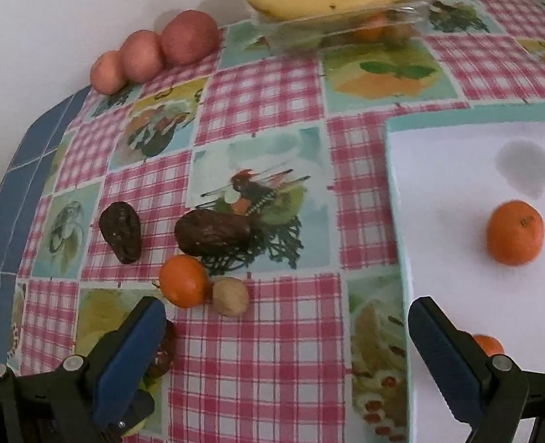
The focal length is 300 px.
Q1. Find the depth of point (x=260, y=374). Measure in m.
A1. 0.169 m.

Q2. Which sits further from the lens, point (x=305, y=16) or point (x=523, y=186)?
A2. Point (x=305, y=16).

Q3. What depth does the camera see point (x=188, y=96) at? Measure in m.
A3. 0.309 m.

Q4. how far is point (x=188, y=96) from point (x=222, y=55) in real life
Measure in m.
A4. 0.082 m.

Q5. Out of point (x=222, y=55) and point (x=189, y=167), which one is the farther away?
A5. Point (x=222, y=55).

